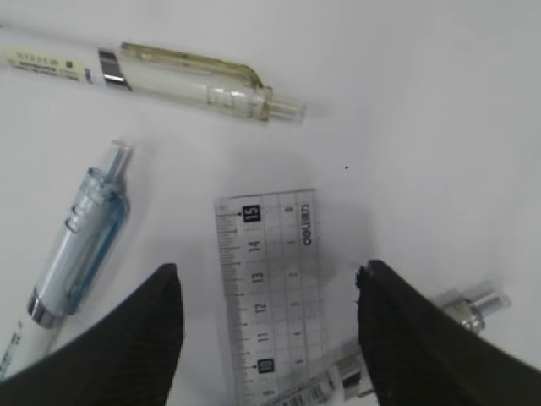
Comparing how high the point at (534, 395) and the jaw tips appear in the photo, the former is lower.
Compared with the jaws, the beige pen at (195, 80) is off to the left.
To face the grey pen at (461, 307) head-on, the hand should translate 6 cm to the right and 2 cm down.
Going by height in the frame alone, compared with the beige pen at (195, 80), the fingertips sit lower.
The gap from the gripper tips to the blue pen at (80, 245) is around 6 cm.
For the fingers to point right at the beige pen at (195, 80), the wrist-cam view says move up.
